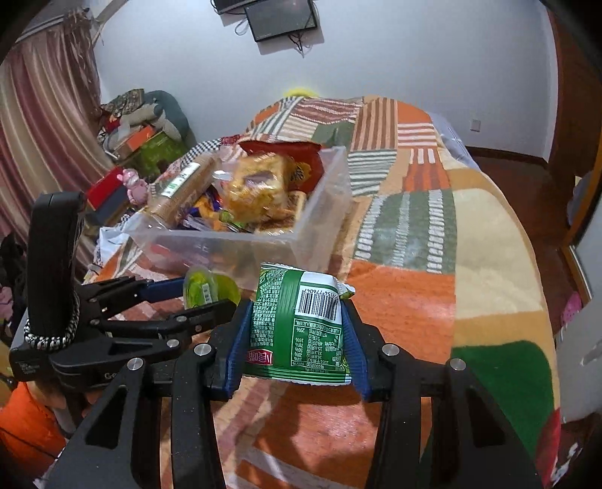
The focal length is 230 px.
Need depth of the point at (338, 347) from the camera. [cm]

10.0 cm

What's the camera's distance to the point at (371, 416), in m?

0.110 m

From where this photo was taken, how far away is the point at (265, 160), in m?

0.202 m

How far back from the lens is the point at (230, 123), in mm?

1520 mm

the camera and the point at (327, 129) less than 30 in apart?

yes

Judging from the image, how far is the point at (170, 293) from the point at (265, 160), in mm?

150 mm

